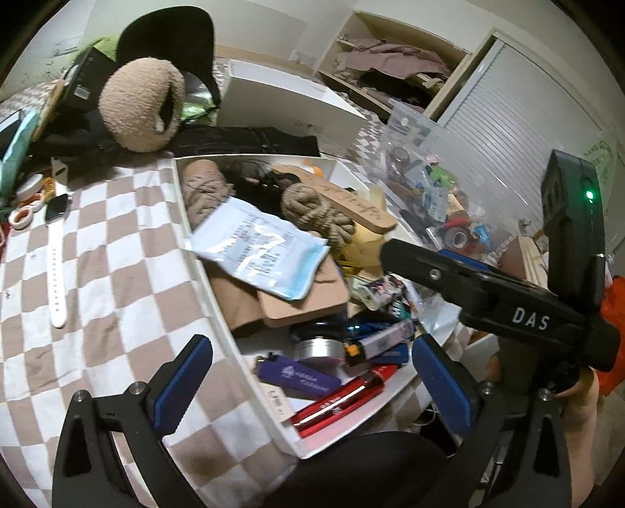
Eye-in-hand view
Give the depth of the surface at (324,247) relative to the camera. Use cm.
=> 18.9 centimetres
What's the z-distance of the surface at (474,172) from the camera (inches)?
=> 11.9 inches
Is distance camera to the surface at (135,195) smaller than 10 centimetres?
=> No
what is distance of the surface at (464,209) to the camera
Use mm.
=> 355 millimetres
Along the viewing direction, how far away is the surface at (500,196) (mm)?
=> 280 millimetres
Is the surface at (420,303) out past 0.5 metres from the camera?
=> No
